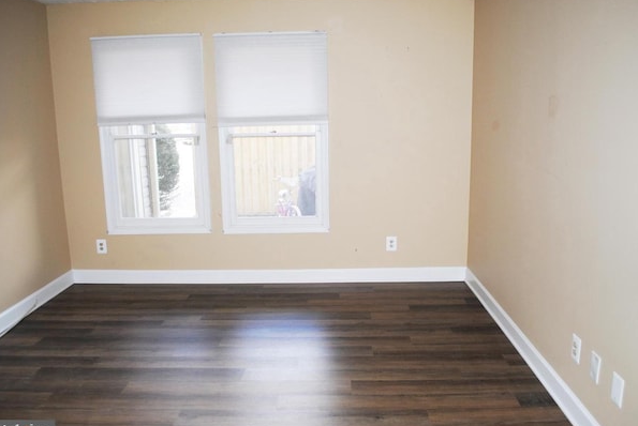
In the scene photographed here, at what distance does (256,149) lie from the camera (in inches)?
152

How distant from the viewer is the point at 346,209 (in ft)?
12.6

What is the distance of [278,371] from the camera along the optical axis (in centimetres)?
257

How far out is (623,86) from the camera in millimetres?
1705

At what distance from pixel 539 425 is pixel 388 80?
2.68 meters

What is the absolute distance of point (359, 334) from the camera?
300cm

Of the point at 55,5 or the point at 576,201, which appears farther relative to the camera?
the point at 55,5

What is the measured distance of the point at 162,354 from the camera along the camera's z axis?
9.22 feet

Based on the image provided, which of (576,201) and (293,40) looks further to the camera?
(293,40)

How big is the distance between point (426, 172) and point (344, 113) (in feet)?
2.84

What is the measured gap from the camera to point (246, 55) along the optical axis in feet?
11.9

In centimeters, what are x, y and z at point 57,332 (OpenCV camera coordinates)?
(-186, 85, 315)

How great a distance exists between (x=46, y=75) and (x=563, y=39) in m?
3.79

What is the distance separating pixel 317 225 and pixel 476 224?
1.35 meters

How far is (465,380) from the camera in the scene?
2.45m

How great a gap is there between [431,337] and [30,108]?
349cm

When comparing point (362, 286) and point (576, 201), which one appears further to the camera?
point (362, 286)

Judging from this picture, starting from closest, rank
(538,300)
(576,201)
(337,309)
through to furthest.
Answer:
(576,201), (538,300), (337,309)

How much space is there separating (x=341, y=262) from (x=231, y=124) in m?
1.54

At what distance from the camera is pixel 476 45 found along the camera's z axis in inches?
139

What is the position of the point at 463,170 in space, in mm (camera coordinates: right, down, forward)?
(1244, -364, 3766)

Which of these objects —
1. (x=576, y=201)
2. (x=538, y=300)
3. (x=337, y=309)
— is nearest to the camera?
(x=576, y=201)

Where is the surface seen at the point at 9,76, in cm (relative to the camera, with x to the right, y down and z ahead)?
(-227, -100, 325)
